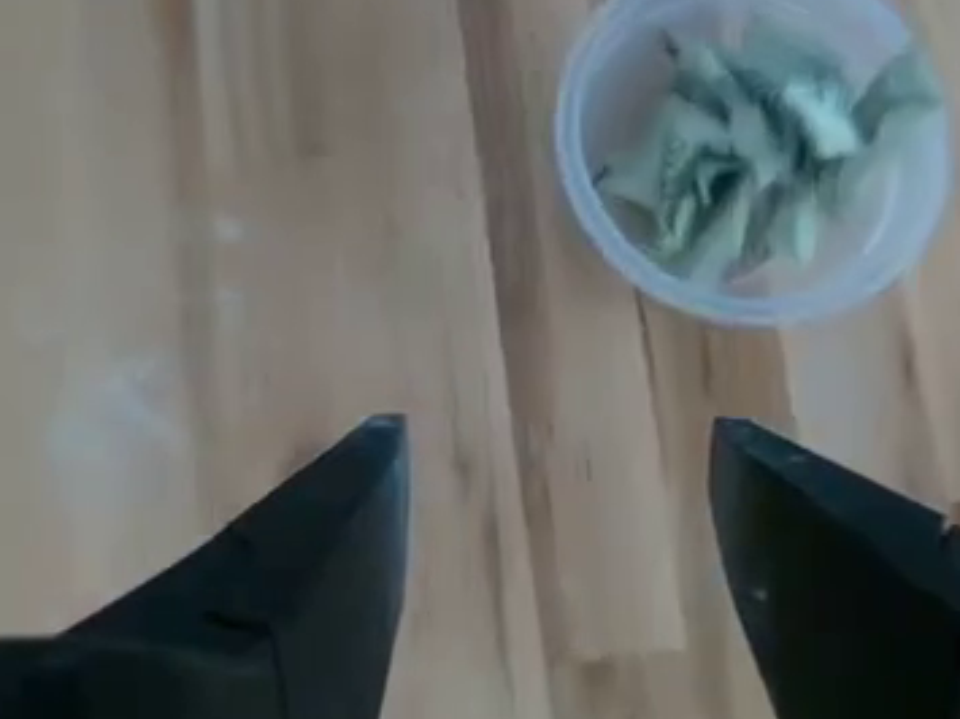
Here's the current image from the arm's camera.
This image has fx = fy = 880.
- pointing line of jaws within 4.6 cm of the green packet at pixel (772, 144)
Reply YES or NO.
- NO
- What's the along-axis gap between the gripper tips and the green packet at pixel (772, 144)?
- 15.9 cm
